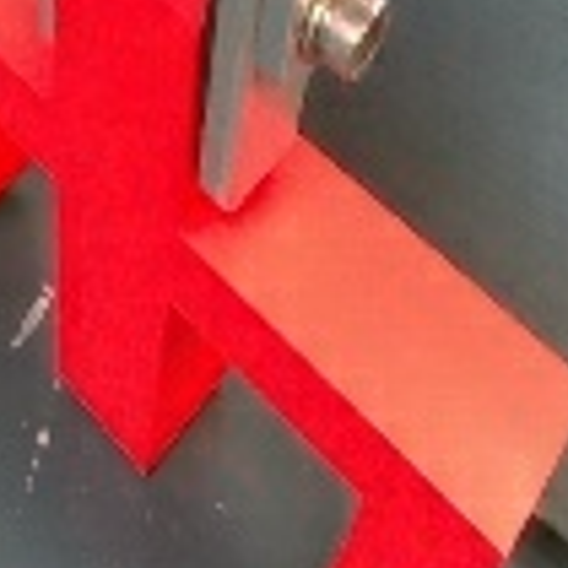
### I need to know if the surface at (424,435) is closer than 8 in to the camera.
Yes.

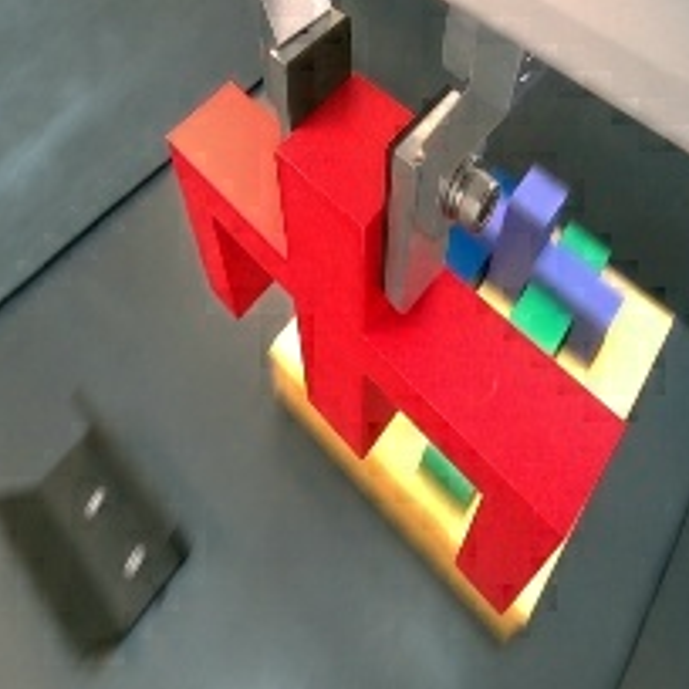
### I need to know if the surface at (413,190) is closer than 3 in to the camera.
No.

